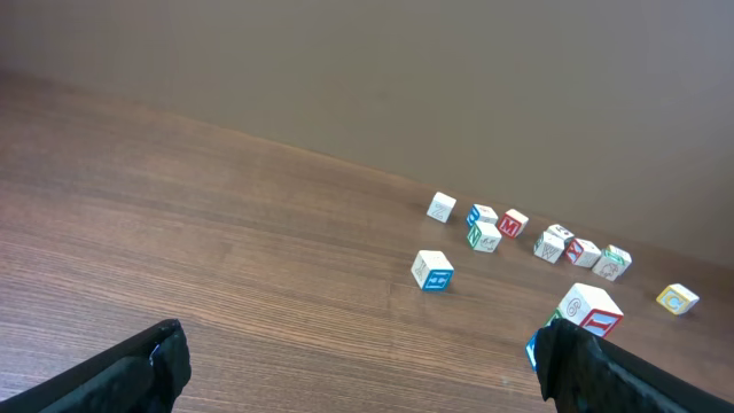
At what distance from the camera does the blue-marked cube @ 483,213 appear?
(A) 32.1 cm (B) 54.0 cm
B
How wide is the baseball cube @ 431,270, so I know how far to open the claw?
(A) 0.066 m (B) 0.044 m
B
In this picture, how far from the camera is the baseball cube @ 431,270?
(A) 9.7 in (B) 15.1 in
B
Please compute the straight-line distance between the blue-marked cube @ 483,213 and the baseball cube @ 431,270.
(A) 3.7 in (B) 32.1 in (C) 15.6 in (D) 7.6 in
D
